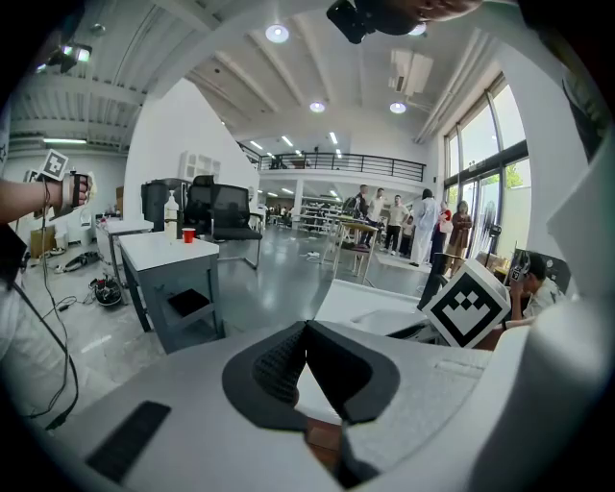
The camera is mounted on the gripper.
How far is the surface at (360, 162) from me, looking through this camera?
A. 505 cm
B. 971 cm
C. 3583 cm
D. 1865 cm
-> A
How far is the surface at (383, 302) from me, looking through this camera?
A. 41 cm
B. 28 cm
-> A
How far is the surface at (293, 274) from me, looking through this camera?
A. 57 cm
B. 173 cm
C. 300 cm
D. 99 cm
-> B
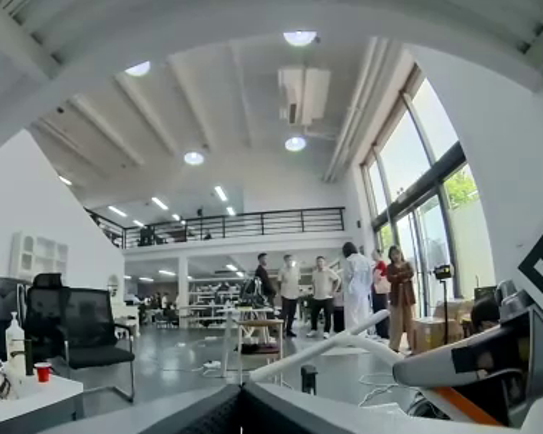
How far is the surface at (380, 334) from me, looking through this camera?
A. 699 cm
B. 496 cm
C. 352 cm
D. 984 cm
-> C
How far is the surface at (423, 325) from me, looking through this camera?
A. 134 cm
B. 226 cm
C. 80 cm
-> B
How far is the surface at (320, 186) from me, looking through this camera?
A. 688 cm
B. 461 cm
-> A
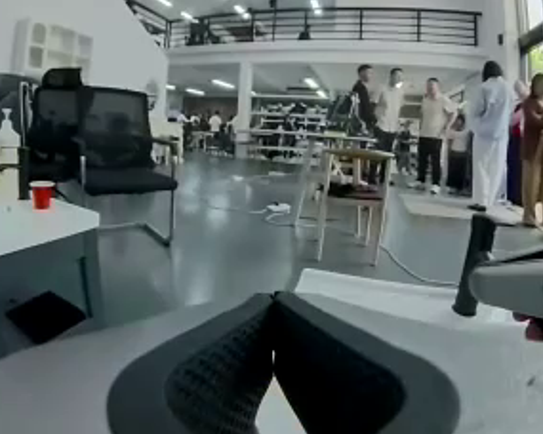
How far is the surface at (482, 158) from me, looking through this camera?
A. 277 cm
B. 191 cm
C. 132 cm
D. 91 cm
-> A
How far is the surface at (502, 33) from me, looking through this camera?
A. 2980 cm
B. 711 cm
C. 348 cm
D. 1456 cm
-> C
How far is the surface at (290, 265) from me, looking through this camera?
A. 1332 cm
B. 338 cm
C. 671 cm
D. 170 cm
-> D
